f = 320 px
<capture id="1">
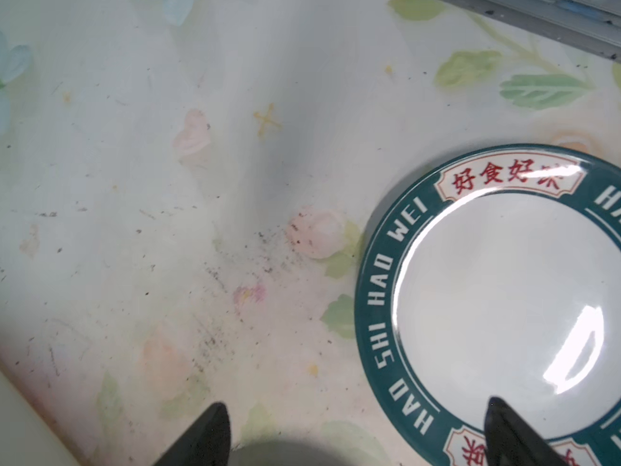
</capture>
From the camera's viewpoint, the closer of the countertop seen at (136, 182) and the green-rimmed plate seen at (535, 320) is the green-rimmed plate.
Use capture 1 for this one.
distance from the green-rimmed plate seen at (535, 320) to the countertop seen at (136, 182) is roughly 12.5 inches
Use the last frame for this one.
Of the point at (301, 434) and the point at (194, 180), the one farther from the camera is the point at (194, 180).
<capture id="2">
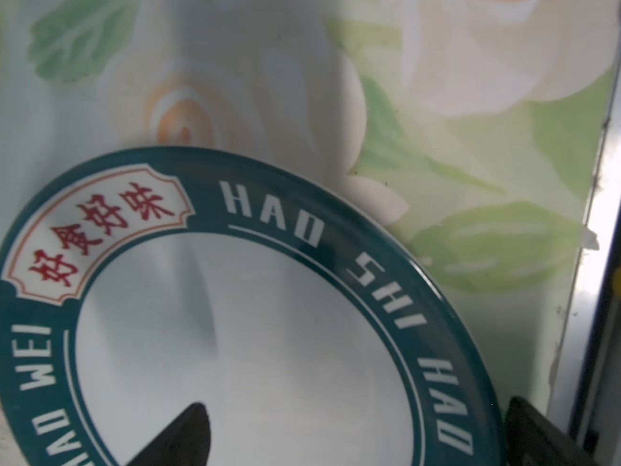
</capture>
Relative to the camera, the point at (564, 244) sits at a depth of 3.2 inches.
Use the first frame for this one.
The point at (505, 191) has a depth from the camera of 7.2 inches.
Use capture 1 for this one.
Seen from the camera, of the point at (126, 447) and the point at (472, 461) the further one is the point at (126, 447).
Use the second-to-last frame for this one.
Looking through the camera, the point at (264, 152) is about 9.9 inches away.
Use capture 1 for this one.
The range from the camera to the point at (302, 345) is 9.1 inches.
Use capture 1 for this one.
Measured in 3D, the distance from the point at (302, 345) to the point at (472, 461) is 4.9 inches.
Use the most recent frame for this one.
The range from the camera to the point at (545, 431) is 2.8 inches.
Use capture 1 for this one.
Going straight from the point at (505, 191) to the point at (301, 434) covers 8.0 inches.
